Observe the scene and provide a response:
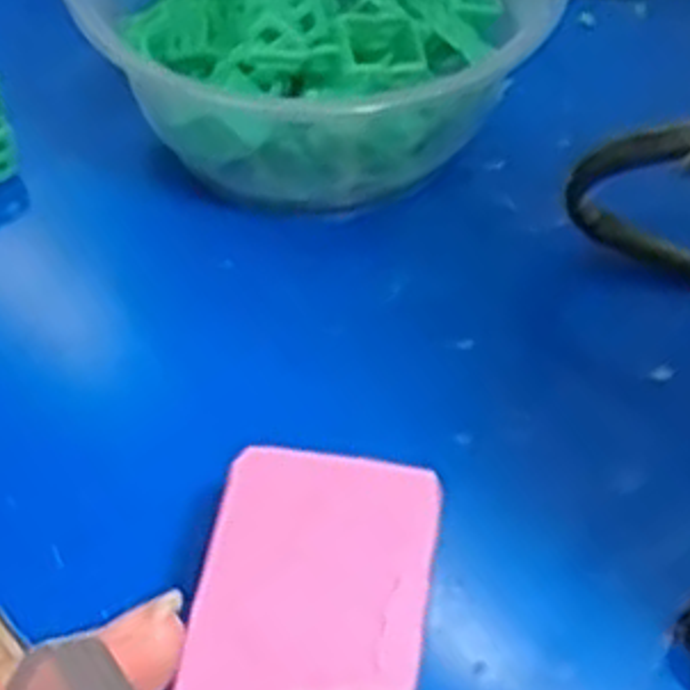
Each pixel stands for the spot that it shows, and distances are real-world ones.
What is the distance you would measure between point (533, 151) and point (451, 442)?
0.112m

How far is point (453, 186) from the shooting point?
15.82 inches

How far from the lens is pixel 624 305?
372mm

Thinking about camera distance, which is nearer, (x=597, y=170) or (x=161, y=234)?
(x=597, y=170)

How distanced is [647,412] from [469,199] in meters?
0.088

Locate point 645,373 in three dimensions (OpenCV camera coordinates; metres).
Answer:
(0.077, 0.007, 0.357)

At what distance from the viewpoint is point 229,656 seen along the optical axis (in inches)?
10.74

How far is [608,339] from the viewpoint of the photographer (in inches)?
14.39

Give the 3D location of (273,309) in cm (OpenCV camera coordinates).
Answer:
(-1.9, -1.0, 37.0)

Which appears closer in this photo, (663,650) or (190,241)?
(663,650)

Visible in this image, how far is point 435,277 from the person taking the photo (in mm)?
379

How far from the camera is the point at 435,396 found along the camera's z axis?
352 millimetres

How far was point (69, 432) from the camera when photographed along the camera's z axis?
0.362 metres

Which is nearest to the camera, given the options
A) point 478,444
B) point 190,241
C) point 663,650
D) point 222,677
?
point 222,677

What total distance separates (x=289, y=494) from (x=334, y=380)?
6.4 centimetres

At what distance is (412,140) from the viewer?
38.1cm

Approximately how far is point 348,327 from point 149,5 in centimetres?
11.7

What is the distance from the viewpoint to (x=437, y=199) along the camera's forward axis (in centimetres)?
40.0

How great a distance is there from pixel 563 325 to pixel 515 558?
0.247 feet

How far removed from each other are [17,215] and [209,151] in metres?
0.069

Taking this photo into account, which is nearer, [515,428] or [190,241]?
[515,428]

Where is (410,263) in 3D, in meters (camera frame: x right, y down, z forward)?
(0.018, -0.023, 0.382)

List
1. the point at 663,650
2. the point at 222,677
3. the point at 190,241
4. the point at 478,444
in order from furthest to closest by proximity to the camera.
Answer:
the point at 190,241, the point at 478,444, the point at 663,650, the point at 222,677
